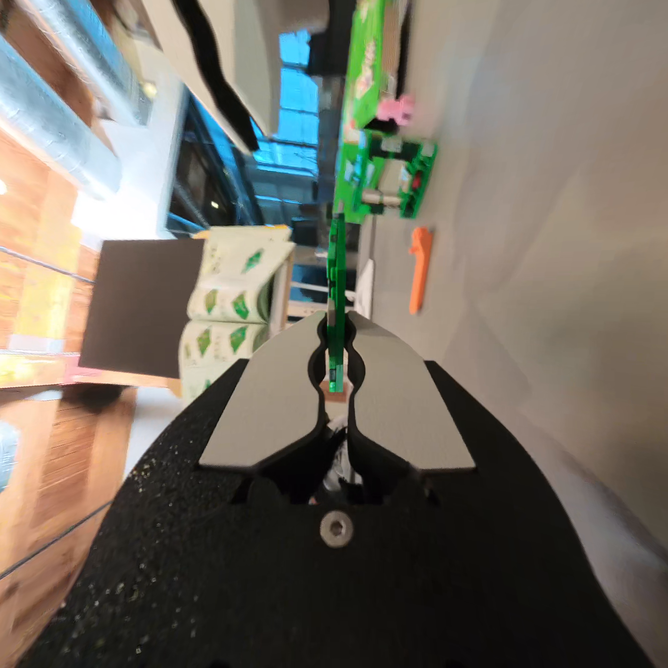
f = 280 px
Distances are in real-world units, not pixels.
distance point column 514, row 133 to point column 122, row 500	21 centimetres
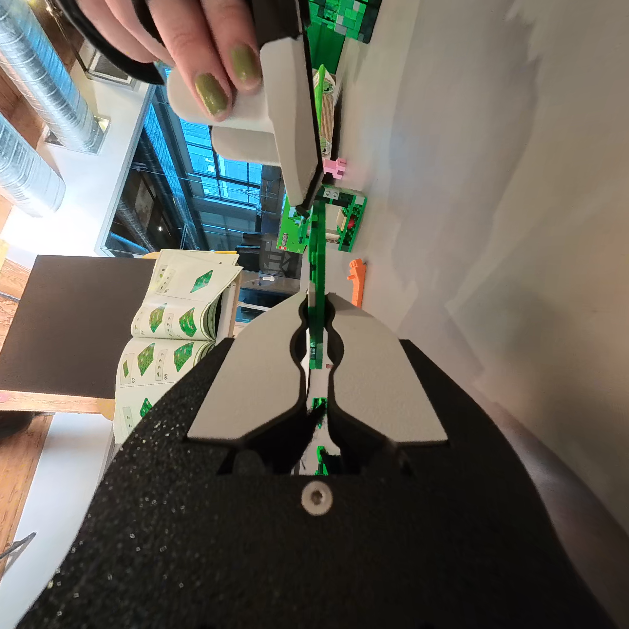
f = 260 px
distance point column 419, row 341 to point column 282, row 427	12 centimetres
